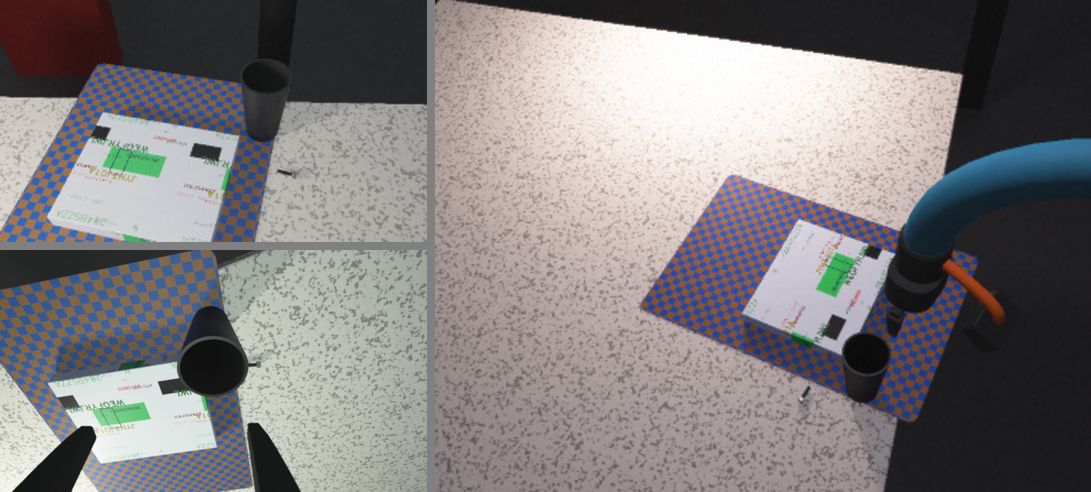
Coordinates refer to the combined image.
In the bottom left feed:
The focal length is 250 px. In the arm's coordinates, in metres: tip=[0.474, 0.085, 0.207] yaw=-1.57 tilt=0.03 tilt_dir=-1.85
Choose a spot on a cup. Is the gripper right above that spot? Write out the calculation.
Cup: pixel (212, 357)
Spot straight below the gripper: (191, 295)
Offset right in the image ≈ 0.023 m
Offset up in the image ≈ -0.063 m
Image right, in the arm's axes = (cos(yaw), sin(yaw)) = (cos(-1.57), sin(-1.57)) = (0.001, -1.000)
Image up, in the arm's axes = (-sin(yaw), cos(yaw)) = (1.000, 0.001)
Move = offset right × image right + offset up × image up = 0.023 × (0.001, -1.000) + (-0.063) × (1.000, 0.001) = (-0.063, -0.023) m
Goal = tip + move = (0.474, 0.085) + (-0.063, -0.023) = (0.411, 0.062) m
Length of the move = √((-0.063)² + (-0.023)²) = 0.067 m
Lined up (within 0.02 m)? 0.067 ≥ 0.02, so no
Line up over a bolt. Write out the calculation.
Bolt: pixel (256, 364)
Spot straight below the gripper: (191, 295)
Offset right in the image ≈ 0.086 m
Offset up in the image ≈ -0.101 m
Image right, in the arm's axes = (cos(yaw), sin(yaw)) = (cos(-1.57), sin(-1.57)) = (0.001, -1.000)
Image up, in the arm's axes = (-sin(yaw), cos(yaw)) = (1.000, 0.001)
Move = offset right × image right + offset up × image up = 0.086 × (0.001, -1.000) + (-0.101) × (1.000, 0.001) = (-0.101, -0.086) m
Goal = tip + move = (0.474, 0.085) + (-0.101, -0.086) = (0.373, -0.001) m
Length of the move = √((-0.101)² + (-0.086)²) = 0.133 m
Already lined up (within 0.02 m)? 0.133 ≥ 0.02, so no
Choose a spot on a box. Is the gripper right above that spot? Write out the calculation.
Box: pixel (136, 409)
Spot straight below the gripper: (191, 295)
Offset right in the image ≈ -0.093 m
Offset up in the image ≈ -0.161 m
Image right, in the arm's axes = (cos(yaw), sin(yaw)) = (cos(-1.57), sin(-1.57)) = (0.001, -1.000)
Image up, in the arm's axes = (-sin(yaw), cos(yaw)) = (1.000, 0.001)
Move = offset right × image right + offset up × image up = -0.093 × (0.001, -1.000) + (-0.161) × (1.000, 0.001) = (-0.161, 0.093) m
Goal = tip + move = (0.474, 0.085) + (-0.161, 0.093) = (0.313, 0.178) m
Length of the move = √((-0.161)² + 0.093²) = 0.186 m
Lined up (within 0.02 m)? 0.186 ≥ 0.02, so no
